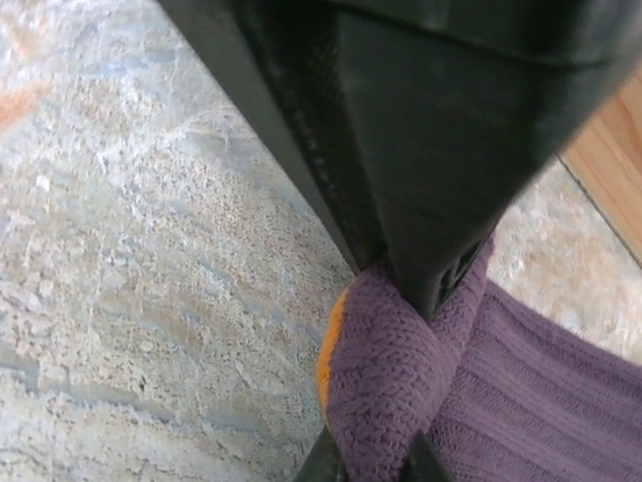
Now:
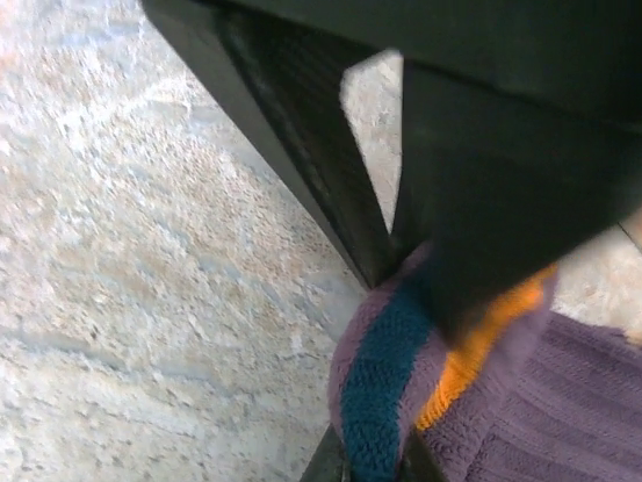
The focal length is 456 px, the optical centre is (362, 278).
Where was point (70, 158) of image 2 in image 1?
[110, 195]
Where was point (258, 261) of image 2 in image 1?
[301, 303]
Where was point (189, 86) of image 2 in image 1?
[226, 117]
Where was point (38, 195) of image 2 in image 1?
[80, 235]
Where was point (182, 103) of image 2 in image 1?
[220, 136]
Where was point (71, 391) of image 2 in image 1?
[121, 448]
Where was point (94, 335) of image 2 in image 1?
[142, 385]
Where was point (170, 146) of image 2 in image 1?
[209, 182]
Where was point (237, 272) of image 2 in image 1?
[281, 315]
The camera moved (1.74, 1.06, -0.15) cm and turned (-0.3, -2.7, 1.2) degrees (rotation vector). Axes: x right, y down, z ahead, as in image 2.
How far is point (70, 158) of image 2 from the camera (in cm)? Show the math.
Same point in image 1: (110, 195)
Lens distortion: small
Corrected for the turn = (110, 195) rotated by (0.3, 2.7, -1.2) degrees = (135, 200)
Shift in x = 135 - 70 = 65 px
Pixels from centre = 135 - 362 = -227 px
Depth = (focal length * move right - pixels from centre * move ahead) / shift = (456 * 1.74 - (-227) * (-0.15)) / 65 = (793.44 - 34.05) / 65 = 759.39 / 65 = 11.7 cm
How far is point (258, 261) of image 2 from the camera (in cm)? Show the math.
Same point in image 1: (301, 303)
Lens distortion: small
Corrected for the turn = (301, 303) rotated by (0.3, 2.7, -1.2) degrees = (323, 302)
Shift in x = 323 - 258 = 65 px
Pixels from centre = 323 - 362 = -39 px
Depth = (focal length * move right - pixels from centre * move ahead) / shift = (456 * 1.74 - (-39) * (-0.15)) / 65 = (793.44 - 5.85) / 65 = 787.59 / 65 = 12.1 cm
